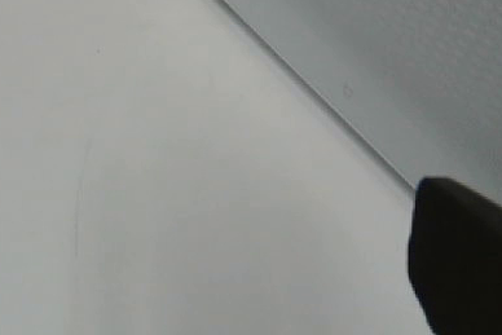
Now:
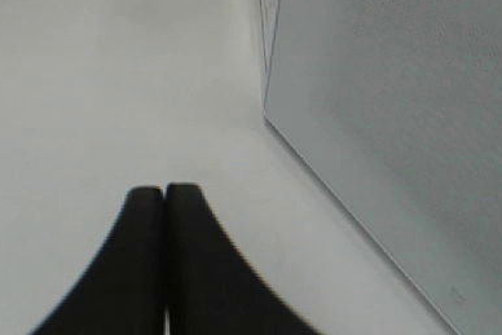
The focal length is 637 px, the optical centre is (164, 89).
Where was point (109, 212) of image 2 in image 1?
[65, 56]
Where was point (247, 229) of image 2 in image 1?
[184, 65]
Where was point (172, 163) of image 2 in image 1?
[120, 18]
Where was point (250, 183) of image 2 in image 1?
[187, 31]
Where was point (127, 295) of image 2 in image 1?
on the gripper
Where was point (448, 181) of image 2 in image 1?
out of view
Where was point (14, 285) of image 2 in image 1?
out of view
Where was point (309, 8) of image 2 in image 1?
out of view
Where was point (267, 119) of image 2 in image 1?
out of view
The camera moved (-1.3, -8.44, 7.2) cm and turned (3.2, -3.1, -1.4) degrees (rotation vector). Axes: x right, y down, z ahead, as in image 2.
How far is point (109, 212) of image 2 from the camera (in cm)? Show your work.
In image 1: (65, 56)
Lens distortion: small
Corrected for the turn = (65, 56) rotated by (-3.2, 3.1, 1.4) degrees = (101, 90)
Disparity in y = 90 - 212 = -122 px
Pixels from centre = 90 - 89 = 1 px
Depth = (focal length * move down - pixels from centre * move ahead) / disparity = (637 * (-8.44) - 1 * 7.2) / (-122) = (-5376.28 - 7.2) / (-122) = -5383.48 / (-122) = 44.1 cm
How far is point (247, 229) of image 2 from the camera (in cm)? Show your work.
In image 1: (184, 65)
Lens distortion: small
Corrected for the turn = (184, 65) rotated by (-3.2, 3.1, 1.4) degrees = (219, 101)
Disparity in y = 101 - 229 = -128 px
Pixels from centre = 101 - 89 = 12 px
Depth = (focal length * move down - pixels from centre * move ahead) / disparity = (637 * (-8.44) - 12 * 7.2) / (-128) = (-5376.28 - 86.4) / (-128) = -5462.68 / (-128) = 42.7 cm
